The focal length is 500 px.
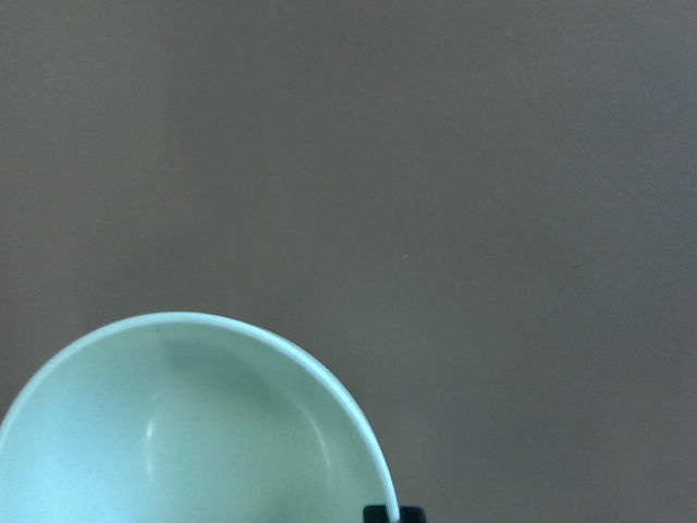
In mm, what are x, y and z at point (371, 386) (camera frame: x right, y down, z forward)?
(9, 53, 210)

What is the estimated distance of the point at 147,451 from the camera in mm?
186

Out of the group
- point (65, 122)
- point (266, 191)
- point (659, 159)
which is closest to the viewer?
point (659, 159)

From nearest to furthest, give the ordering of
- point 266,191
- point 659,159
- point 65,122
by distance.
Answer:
1. point 659,159
2. point 266,191
3. point 65,122

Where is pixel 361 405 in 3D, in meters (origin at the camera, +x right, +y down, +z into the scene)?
(0.005, 0.061, 0.211)

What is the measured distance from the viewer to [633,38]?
17.6 centimetres

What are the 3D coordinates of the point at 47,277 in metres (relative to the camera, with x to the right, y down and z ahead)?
(-0.156, 0.009, 0.259)

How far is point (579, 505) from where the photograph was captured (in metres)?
0.188

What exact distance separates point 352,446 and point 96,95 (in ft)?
0.664

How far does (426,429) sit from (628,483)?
75 millimetres

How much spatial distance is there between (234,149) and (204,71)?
3.9 cm

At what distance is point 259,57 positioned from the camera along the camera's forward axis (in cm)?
21.8

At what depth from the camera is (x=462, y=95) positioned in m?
0.194

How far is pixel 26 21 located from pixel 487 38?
230 millimetres

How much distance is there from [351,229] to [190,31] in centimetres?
11.8

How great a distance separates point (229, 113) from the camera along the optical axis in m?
0.224

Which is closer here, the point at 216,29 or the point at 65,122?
the point at 216,29

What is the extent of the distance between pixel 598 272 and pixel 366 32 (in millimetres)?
130

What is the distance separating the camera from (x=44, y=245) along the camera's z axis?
259 mm

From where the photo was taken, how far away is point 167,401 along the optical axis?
0.187m

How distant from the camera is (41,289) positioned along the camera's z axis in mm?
261

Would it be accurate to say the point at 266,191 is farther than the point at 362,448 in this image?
Yes
